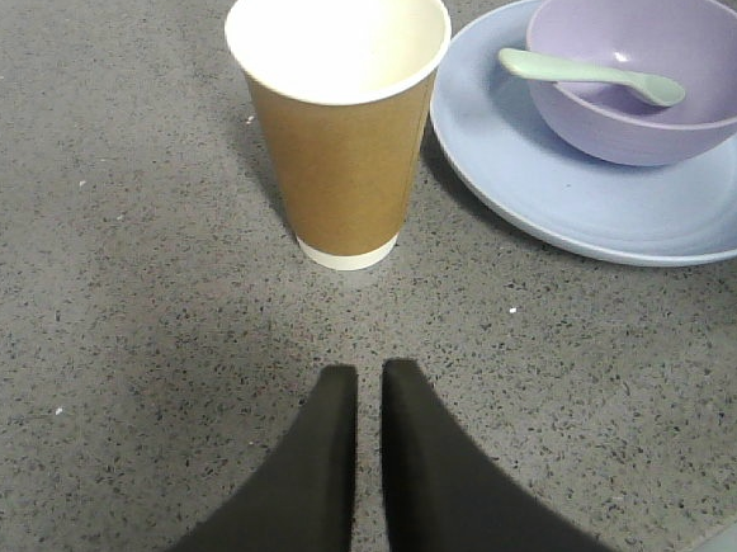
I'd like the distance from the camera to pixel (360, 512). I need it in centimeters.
26.0

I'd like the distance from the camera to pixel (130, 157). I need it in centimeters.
37.6

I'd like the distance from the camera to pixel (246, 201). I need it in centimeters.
35.5

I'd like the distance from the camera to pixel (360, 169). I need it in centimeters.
26.5

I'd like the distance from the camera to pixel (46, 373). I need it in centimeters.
29.9

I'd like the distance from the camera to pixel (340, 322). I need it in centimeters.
30.9

